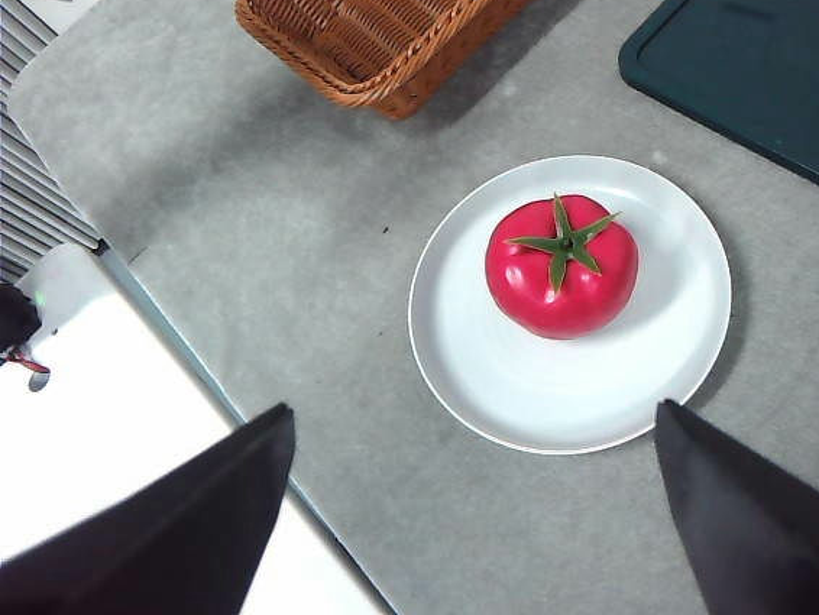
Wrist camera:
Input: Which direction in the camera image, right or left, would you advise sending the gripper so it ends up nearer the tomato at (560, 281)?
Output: right
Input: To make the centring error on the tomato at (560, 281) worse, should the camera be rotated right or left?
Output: left
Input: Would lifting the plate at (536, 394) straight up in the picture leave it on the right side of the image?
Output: yes
